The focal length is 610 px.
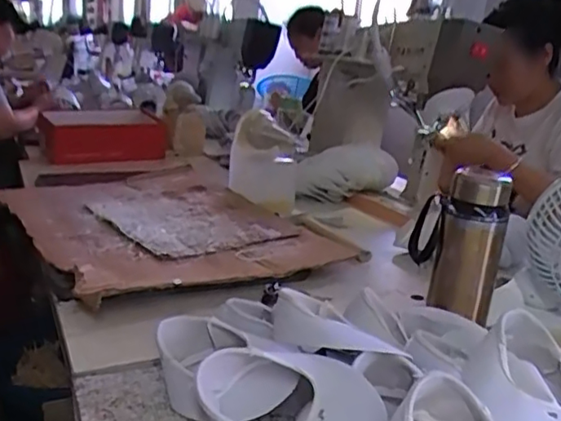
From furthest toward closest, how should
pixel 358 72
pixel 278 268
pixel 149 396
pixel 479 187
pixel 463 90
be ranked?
pixel 358 72 → pixel 463 90 → pixel 278 268 → pixel 479 187 → pixel 149 396

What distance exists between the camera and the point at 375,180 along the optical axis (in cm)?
149.6

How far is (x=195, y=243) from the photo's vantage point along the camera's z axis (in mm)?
974

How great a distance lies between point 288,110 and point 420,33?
0.485 m

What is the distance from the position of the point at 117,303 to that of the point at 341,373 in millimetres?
401

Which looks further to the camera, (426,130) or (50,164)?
(50,164)

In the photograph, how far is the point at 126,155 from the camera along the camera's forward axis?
1.746 meters

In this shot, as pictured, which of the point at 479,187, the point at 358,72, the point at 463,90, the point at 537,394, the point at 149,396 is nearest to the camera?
the point at 537,394

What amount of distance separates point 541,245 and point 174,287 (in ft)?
1.733

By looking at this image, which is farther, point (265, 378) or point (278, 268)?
point (278, 268)

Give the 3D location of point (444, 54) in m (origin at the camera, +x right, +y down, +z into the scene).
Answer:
(0.360, -0.342, 1.357)

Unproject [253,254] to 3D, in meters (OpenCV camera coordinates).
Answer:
(-0.043, 0.071, 0.967)

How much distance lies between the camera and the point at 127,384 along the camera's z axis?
61.3 cm

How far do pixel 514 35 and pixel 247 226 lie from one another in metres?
0.809

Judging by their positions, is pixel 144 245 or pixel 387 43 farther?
pixel 387 43

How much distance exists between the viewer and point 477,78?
139.4 centimetres

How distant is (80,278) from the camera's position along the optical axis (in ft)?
2.658

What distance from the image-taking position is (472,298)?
77.4 centimetres

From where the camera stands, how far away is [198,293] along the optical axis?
86.6cm

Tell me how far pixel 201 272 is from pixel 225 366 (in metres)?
0.328

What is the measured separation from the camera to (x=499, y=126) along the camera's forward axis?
5.370 feet

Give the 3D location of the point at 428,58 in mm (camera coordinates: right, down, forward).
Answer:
(334, -343, 1397)

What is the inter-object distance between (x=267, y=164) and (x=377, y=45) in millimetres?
367
